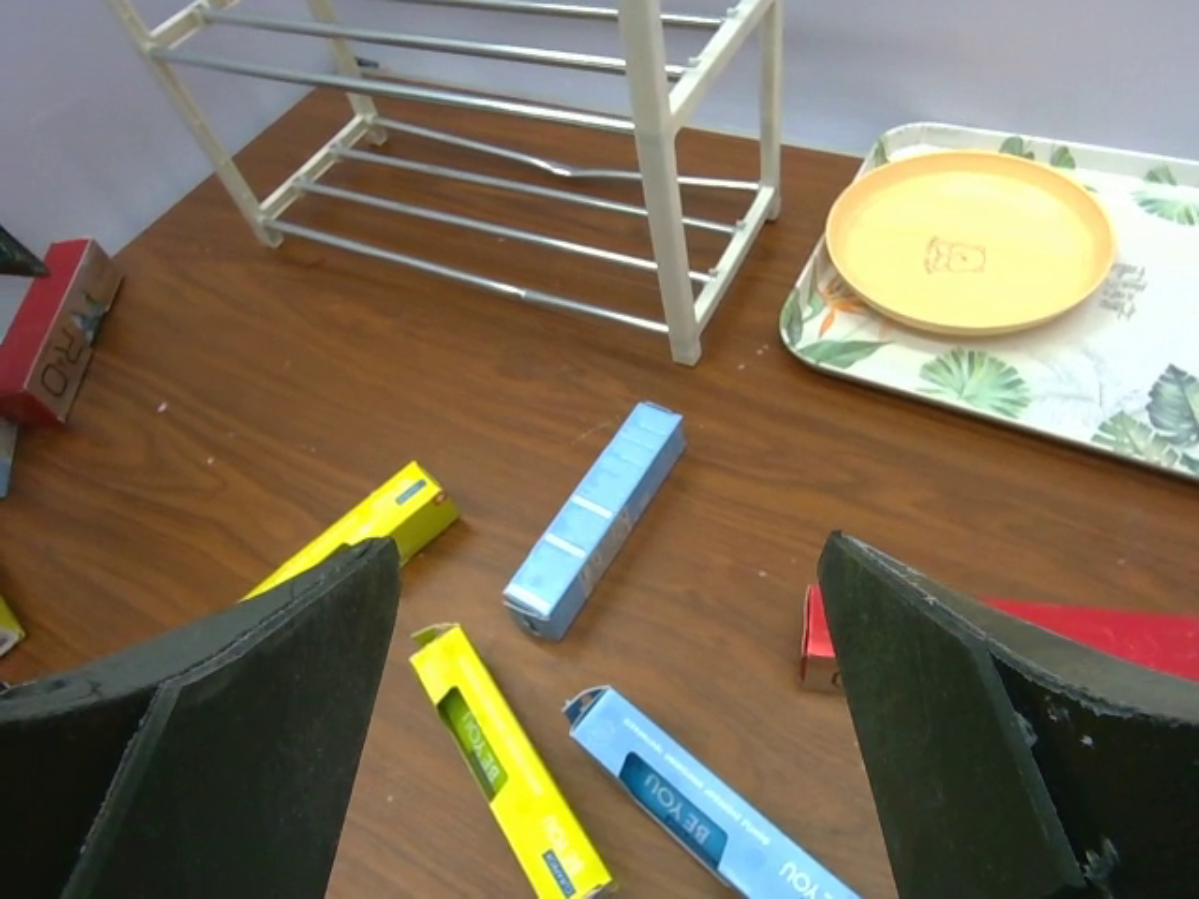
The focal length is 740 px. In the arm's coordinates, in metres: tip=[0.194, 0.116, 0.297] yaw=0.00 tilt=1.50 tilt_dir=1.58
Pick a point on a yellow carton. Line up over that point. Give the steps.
Yellow carton: at (559, 860)
Where the gripper would land: (693, 799)
Offset right in the picture ≈ -0.065 m
Offset up in the picture ≈ -0.026 m
Picture right, in the arm's axes = (cos(yaw), sin(yaw)) = (cos(0.00), sin(0.00)) = (1.000, 0.000)
Picture up, in the arm's axes = (-sin(yaw), cos(yaw)) = (0.000, 1.000)
Move = offset right * picture right + offset up * picture up = -0.065 * (1.000, 0.000) + (-0.026) * (0.000, 1.000) = (-0.065, -0.026) m
New position = tip + move = (0.194, 0.116) + (-0.065, -0.026) = (0.129, 0.090) m
Distance to move = sqrt((-0.065)^2 + (-0.026)^2) = 0.070 m
Already lined up (within 0.02 m)? 0.070 >= 0.02, so no
